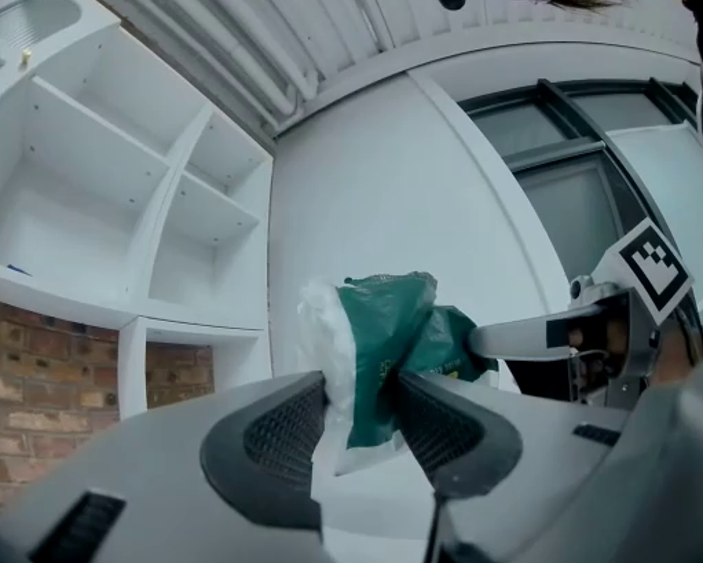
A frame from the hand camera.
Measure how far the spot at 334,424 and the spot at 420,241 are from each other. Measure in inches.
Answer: 27.0 inches
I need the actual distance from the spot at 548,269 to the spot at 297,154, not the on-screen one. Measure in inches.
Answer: 54.2 inches
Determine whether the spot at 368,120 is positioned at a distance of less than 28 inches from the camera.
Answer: no
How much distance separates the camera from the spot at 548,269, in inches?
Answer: 18.7 inches
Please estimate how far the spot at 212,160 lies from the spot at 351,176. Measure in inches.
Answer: 23.3 inches
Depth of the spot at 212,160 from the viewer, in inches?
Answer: 24.1 inches
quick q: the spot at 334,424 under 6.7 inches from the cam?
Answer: yes
